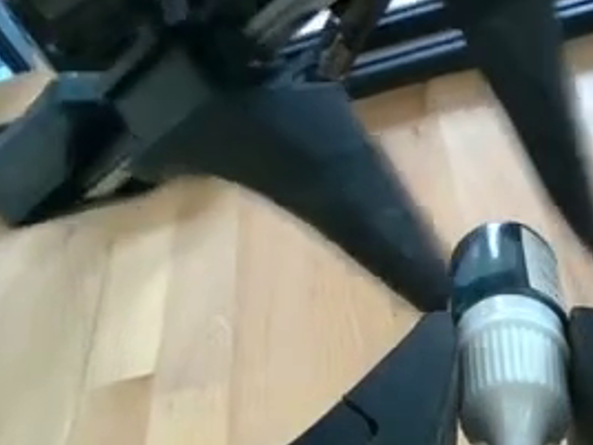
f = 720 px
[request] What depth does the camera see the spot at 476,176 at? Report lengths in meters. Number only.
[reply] 0.432
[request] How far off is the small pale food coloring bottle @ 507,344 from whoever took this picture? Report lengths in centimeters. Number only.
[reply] 9.3
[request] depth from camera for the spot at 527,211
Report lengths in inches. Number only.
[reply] 15.7
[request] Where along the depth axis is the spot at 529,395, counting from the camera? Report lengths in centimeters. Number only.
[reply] 8.8
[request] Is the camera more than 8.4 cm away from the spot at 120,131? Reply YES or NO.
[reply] YES
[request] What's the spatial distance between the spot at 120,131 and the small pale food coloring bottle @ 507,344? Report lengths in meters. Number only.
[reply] 0.105
